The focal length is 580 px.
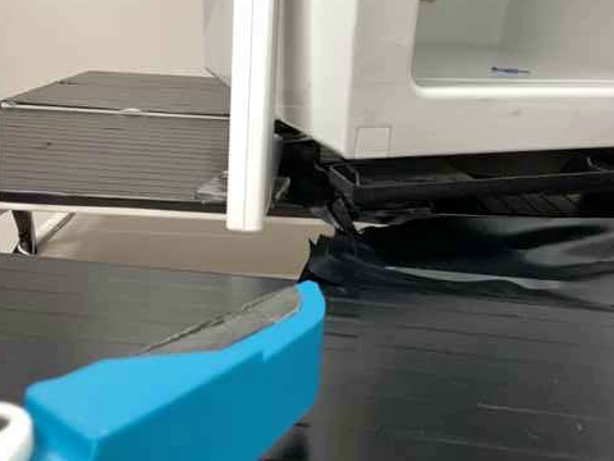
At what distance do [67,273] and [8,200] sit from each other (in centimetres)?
11.4

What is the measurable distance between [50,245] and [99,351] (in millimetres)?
146

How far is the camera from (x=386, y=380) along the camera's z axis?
0.681 ft

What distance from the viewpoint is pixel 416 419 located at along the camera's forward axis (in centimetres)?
19.0

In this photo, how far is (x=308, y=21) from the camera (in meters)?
0.283

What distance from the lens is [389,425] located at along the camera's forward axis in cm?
18.6

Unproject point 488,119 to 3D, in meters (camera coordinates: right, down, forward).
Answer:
(0.096, -0.058, 0.303)

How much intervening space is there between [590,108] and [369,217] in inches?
5.58

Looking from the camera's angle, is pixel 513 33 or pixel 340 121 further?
pixel 513 33

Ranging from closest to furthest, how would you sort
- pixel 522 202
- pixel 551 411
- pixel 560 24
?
1. pixel 551 411
2. pixel 522 202
3. pixel 560 24

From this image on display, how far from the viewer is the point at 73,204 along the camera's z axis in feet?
1.114

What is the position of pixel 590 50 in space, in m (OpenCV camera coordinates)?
(0.242, -0.153, 0.490)

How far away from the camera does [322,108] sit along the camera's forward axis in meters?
0.285

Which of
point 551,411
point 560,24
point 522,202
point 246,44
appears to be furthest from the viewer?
point 560,24

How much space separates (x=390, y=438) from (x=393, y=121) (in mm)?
154

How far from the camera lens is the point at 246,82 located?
268mm

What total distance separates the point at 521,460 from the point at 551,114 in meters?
0.210

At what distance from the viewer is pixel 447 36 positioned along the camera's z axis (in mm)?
580

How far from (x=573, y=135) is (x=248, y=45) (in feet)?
0.641

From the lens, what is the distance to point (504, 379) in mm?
212

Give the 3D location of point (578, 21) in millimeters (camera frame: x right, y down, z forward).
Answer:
(237, -182, 500)

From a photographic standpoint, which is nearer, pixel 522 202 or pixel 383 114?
pixel 383 114
